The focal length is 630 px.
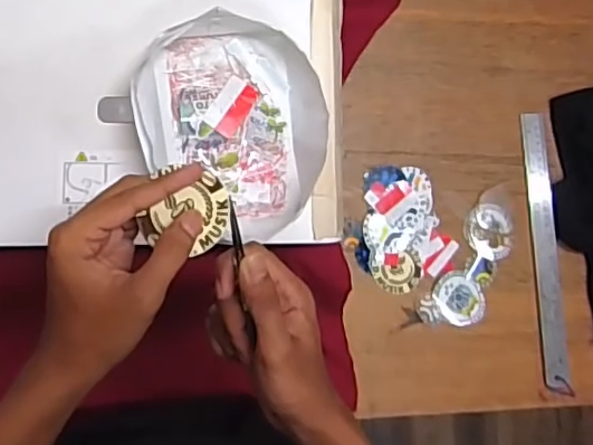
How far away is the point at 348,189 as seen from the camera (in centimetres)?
77.0

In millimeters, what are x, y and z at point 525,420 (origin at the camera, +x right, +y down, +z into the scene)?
(543, 466, 1674)

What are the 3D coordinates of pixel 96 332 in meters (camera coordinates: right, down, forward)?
(-0.119, 0.063, 0.374)

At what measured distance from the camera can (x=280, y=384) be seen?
42.0cm

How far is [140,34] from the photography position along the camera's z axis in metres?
0.550

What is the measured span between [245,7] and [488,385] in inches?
20.90

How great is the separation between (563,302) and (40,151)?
637 millimetres

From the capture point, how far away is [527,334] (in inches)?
31.87

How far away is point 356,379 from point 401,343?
68 mm

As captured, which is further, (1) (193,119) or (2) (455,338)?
(2) (455,338)

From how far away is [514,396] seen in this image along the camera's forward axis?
815mm

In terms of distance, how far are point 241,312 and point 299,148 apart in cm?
19.6

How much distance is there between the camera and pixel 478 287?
2.622 feet

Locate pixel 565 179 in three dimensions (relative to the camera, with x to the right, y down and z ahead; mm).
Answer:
(331, -59, 823)

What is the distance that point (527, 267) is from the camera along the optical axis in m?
0.820

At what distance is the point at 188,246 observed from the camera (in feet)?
1.284

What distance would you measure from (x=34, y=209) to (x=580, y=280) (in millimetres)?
652

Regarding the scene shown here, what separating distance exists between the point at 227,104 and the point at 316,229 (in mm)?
141

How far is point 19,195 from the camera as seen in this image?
0.533m
